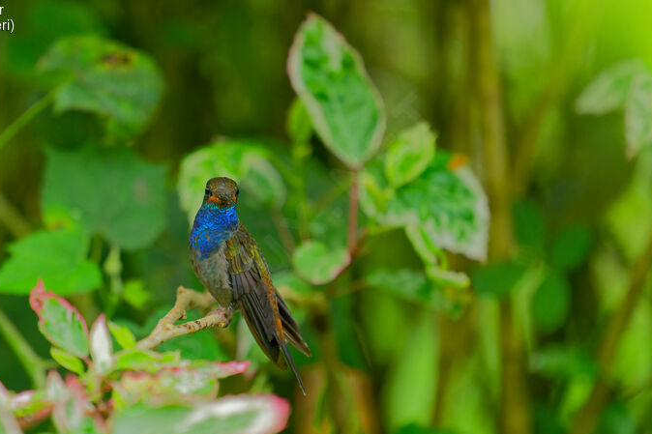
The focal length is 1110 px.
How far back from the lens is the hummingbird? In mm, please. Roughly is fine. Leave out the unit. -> 462
